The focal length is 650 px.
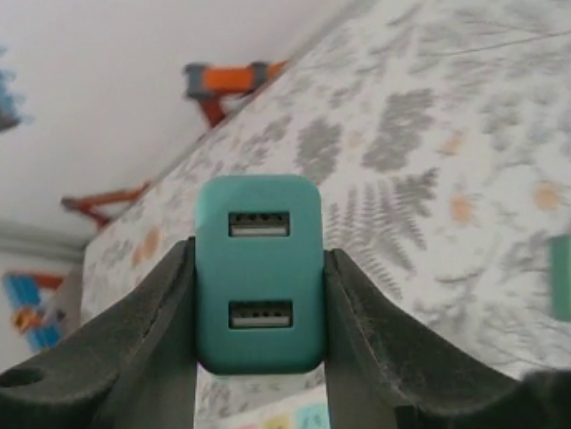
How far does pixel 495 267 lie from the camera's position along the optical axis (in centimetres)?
37.5

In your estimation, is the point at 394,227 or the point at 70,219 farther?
the point at 70,219

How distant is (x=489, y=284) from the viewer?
376 millimetres

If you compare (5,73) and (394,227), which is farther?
(5,73)

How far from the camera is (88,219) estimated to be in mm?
958

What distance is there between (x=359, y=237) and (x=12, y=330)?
657 millimetres

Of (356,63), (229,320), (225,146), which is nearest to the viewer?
(229,320)

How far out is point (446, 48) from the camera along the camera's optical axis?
438 millimetres

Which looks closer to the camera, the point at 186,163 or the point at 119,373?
the point at 119,373

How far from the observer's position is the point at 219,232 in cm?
12.8

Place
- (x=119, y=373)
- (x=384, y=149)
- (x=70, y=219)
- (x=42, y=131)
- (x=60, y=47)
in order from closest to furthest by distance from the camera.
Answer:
(x=119, y=373) → (x=384, y=149) → (x=60, y=47) → (x=42, y=131) → (x=70, y=219)

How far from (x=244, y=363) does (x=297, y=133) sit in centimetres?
45.1

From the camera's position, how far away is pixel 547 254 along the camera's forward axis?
1.149 feet

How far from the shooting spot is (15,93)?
66.4 cm

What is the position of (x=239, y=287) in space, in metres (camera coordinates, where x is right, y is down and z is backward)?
(-0.009, 0.014, -0.126)

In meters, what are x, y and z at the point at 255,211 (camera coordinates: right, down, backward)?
(-0.006, -0.001, -0.129)

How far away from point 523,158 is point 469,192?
0.041 m

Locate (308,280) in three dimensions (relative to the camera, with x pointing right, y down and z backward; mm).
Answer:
(4, 13, -127)

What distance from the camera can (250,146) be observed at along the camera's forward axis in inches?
24.55

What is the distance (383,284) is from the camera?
0.445 m

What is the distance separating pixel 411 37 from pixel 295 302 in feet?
1.254

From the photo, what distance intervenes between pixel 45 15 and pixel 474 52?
37.3 centimetres

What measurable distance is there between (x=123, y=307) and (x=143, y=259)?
69.3cm
